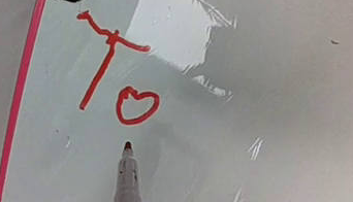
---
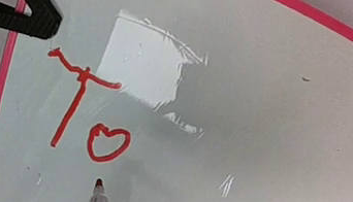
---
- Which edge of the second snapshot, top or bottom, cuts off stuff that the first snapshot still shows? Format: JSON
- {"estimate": "bottom"}
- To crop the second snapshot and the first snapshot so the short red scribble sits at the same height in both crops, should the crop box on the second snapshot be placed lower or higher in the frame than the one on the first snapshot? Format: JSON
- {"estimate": "lower"}
